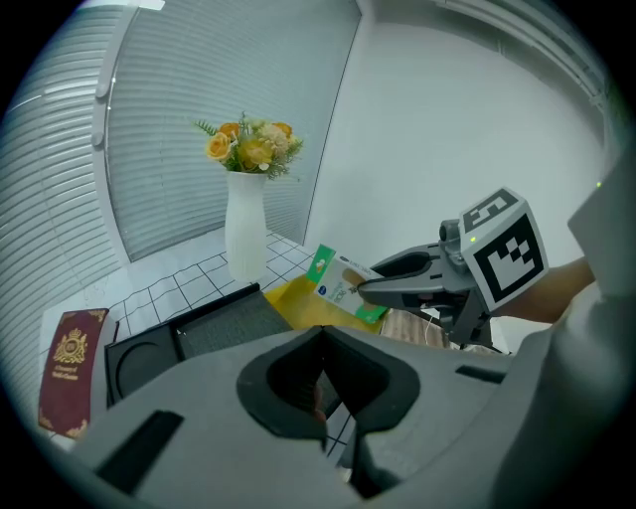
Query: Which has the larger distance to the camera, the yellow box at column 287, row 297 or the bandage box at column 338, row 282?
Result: the yellow box
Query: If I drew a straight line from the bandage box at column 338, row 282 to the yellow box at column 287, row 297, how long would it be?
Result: 159 millimetres
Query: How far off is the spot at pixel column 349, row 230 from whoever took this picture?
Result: 1096 millimetres
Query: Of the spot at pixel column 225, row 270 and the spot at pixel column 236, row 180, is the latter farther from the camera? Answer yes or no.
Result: no
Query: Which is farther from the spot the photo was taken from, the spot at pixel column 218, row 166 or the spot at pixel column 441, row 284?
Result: the spot at pixel column 218, row 166
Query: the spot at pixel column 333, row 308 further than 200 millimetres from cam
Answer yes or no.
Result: yes
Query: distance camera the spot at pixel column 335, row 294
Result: 205 millimetres
